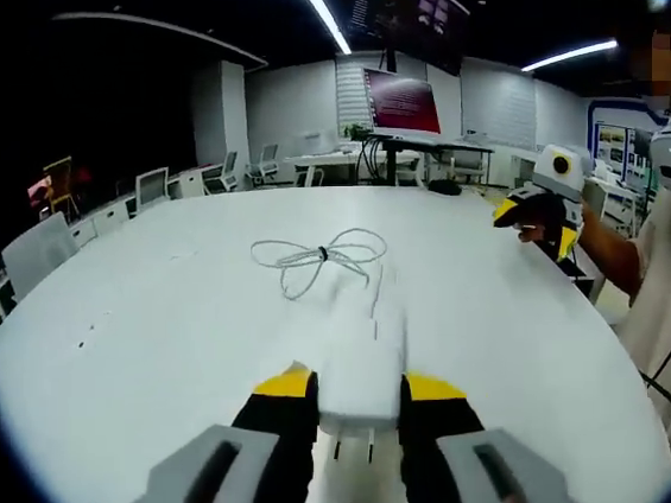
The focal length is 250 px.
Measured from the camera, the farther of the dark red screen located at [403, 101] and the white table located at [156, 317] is the dark red screen.
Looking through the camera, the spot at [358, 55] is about 3479 millimetres away.
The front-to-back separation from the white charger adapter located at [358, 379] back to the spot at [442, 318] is 120 millimetres.
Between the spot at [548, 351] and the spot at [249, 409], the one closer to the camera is the spot at [249, 409].
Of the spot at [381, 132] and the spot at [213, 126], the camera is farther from the spot at [213, 126].
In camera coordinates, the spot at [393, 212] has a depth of 490 millimetres.
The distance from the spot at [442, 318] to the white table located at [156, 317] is 314 millimetres.
